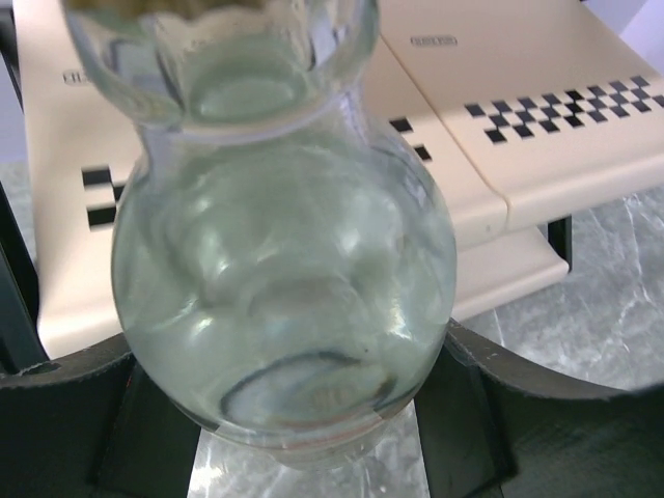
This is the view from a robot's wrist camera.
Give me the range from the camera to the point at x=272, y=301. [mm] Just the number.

84

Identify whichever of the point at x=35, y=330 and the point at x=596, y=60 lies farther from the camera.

point at x=596, y=60

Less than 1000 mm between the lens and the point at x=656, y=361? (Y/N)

Y

